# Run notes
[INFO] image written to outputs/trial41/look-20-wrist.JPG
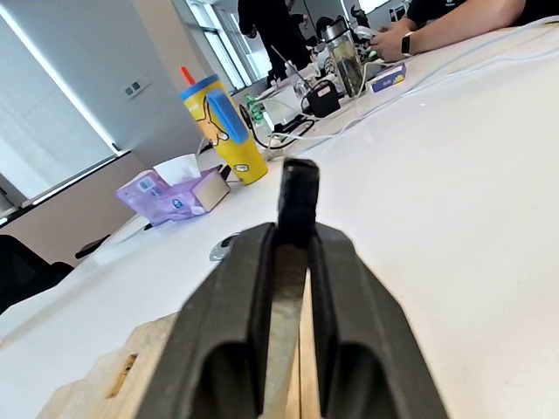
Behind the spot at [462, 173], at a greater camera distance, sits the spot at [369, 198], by four centimetres.
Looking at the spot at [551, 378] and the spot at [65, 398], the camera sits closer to the spot at [551, 378].
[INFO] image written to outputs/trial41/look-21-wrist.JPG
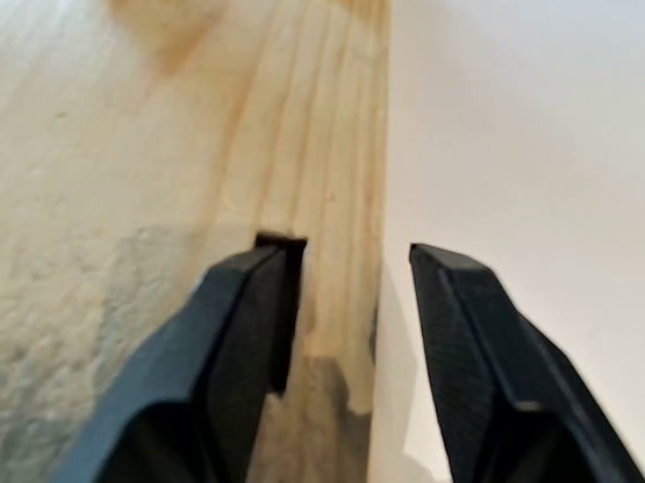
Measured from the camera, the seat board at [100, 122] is twelve centimetres away.
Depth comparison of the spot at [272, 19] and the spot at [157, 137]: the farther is the spot at [272, 19].
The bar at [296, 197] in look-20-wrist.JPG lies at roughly nine centimetres from the camera.
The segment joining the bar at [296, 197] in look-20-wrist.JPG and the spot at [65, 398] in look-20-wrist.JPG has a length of twenty-seven centimetres.
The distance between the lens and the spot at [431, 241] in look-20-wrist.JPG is eighteen centimetres.
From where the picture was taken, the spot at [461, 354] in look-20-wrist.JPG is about twelve centimetres away.
